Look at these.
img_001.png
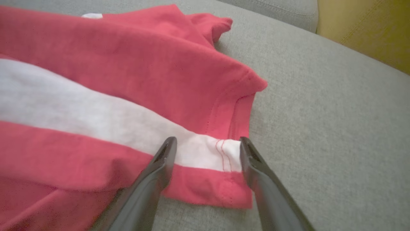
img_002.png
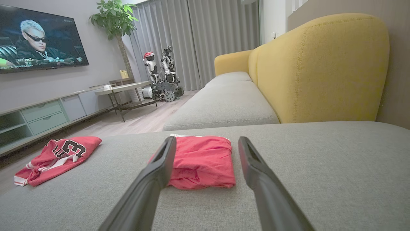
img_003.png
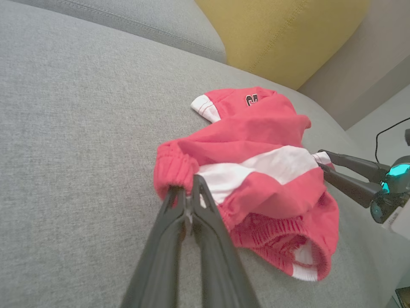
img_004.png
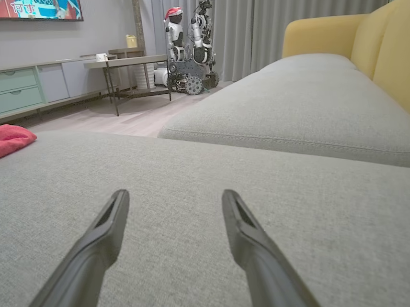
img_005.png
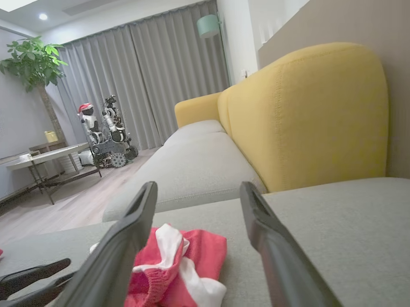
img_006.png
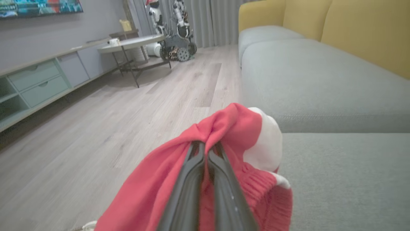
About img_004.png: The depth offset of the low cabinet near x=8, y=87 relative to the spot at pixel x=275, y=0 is -1486 millimetres.
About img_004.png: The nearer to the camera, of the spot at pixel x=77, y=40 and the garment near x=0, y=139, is the garment near x=0, y=139.
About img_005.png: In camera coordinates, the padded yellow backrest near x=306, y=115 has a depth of 543 millimetres.
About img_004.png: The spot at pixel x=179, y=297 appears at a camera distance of 117 millimetres.
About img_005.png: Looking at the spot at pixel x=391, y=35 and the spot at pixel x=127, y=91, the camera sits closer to the spot at pixel x=391, y=35.
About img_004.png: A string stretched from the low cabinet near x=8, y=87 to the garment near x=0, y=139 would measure 1898 millimetres.
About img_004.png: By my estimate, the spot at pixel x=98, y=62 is 1983 millimetres from the camera.
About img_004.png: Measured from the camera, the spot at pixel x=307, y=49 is 2486 millimetres away.
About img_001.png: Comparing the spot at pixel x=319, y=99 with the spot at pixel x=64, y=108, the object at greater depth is the spot at pixel x=319, y=99.
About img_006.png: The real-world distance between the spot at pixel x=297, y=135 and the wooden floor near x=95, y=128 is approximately 1354 millimetres.
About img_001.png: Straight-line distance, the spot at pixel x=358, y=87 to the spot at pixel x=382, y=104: 43 millimetres.
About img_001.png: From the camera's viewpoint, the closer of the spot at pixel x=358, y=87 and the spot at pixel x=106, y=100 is the spot at pixel x=106, y=100.
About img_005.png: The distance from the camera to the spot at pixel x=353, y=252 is 263 millimetres.
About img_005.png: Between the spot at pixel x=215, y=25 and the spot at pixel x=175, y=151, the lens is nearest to the spot at pixel x=175, y=151.
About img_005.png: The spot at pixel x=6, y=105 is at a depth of 2608 millimetres.
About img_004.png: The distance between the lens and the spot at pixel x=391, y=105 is 629 millimetres.
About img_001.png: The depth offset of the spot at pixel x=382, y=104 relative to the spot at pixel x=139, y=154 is 104 millimetres.
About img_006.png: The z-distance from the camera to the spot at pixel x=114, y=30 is 2573 millimetres.
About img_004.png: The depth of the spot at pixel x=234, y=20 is 3451 millimetres.
